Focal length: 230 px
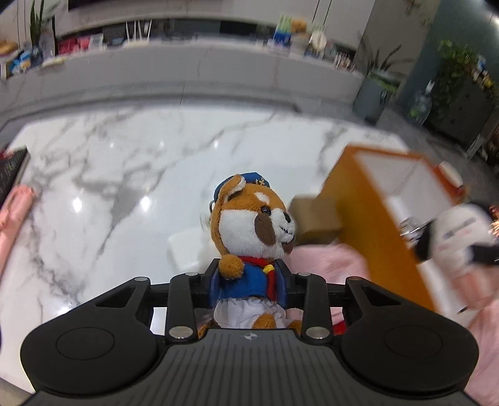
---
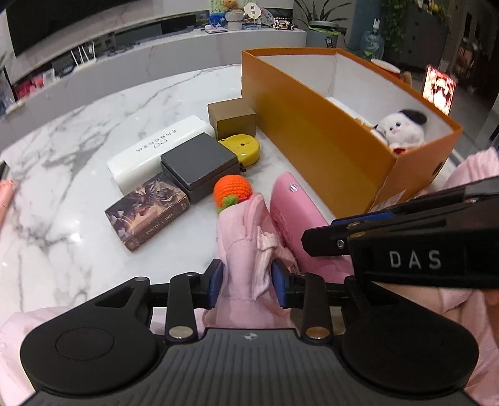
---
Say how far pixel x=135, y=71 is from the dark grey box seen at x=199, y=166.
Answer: 161 cm
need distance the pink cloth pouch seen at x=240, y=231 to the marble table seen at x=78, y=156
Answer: 36 cm
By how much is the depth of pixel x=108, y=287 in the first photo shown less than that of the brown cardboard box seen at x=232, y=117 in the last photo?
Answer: 7 cm
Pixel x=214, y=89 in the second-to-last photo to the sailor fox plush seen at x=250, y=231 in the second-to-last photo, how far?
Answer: 157 cm
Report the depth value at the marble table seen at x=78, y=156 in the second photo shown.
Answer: 32 cm
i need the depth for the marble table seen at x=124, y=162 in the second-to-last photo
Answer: 36 cm
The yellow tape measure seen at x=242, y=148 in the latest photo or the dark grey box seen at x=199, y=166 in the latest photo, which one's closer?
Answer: The dark grey box
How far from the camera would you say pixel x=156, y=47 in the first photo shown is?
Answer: 118 cm
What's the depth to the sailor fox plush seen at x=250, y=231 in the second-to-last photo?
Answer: 15 cm
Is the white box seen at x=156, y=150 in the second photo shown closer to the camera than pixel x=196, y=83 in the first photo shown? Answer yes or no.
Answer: Yes
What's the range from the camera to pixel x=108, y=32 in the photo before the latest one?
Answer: 110 cm
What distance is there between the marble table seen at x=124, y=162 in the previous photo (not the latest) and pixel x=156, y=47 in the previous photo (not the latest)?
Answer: 134 cm
